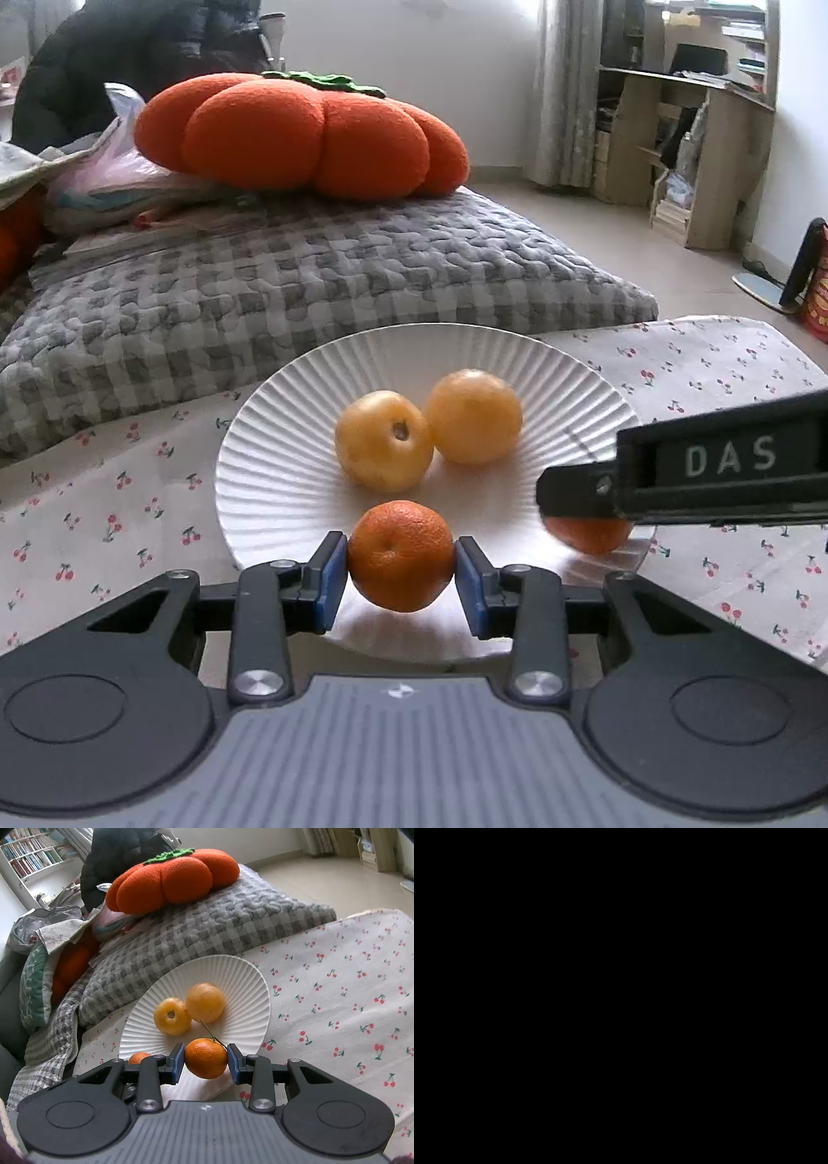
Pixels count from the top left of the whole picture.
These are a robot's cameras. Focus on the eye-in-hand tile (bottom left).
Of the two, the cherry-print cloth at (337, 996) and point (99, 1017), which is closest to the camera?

The cherry-print cloth at (337, 996).

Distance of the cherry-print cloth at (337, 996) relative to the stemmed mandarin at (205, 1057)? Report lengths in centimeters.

18.0 centimeters.

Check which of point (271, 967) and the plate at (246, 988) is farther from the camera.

Point (271, 967).

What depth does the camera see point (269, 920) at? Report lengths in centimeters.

28.7 centimeters.

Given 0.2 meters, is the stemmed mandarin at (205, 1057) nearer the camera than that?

Yes.

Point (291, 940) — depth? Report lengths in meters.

0.276 meters.

